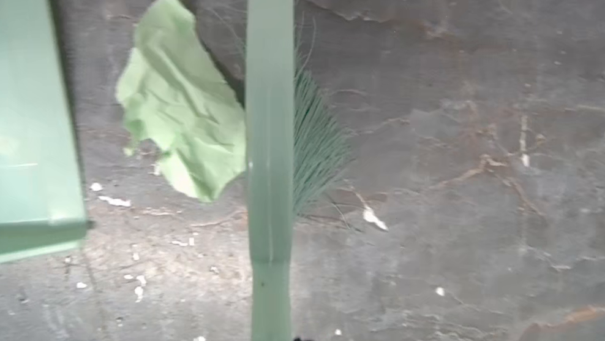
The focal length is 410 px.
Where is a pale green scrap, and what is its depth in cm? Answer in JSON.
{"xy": [182, 110], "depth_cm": 17.4}
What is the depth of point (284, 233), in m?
0.09
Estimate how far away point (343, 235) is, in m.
0.21
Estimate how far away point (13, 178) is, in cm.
18.2
